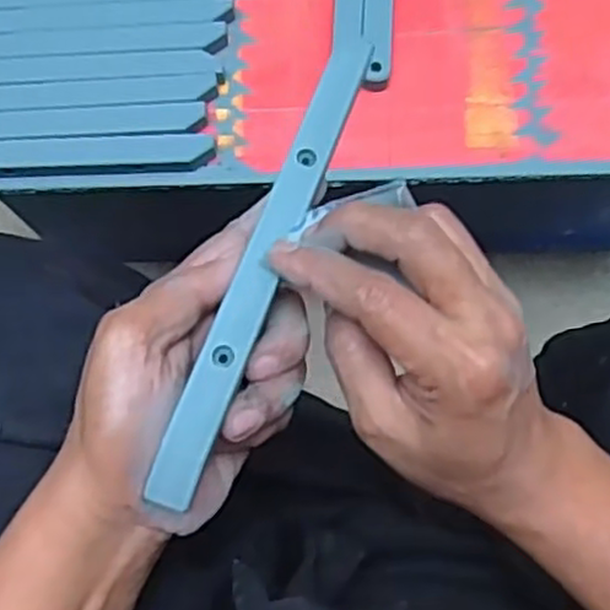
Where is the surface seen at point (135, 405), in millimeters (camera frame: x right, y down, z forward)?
(-55, 32, 268)

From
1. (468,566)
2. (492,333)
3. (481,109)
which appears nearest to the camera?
(492,333)

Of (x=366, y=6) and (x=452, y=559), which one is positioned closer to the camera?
(x=452, y=559)

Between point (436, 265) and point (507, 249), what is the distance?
22.16 inches

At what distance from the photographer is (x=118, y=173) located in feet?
1.788

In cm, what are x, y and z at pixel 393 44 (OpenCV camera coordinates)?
(6.0, -17.8, 54.6)

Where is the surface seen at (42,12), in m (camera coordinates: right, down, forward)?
(-0.185, -0.205, 0.570)

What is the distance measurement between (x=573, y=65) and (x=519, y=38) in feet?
0.135

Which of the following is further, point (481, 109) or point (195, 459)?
point (481, 109)

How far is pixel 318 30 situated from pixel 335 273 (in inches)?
13.13

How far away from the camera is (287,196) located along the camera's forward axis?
307 millimetres

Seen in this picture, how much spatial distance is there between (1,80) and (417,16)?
0.289 metres

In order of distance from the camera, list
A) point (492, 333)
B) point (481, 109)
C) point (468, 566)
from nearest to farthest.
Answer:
1. point (492, 333)
2. point (468, 566)
3. point (481, 109)

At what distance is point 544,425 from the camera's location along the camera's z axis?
30.6 cm

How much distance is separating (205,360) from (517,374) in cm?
10.6

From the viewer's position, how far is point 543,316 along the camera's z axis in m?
0.811

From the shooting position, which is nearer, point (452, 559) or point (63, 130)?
point (452, 559)

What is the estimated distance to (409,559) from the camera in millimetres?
399

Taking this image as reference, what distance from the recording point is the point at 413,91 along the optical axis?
0.541m

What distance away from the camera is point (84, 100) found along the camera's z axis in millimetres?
553

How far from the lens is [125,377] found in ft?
0.889

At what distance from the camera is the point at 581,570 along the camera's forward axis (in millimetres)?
297

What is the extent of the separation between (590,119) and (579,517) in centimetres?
31.4
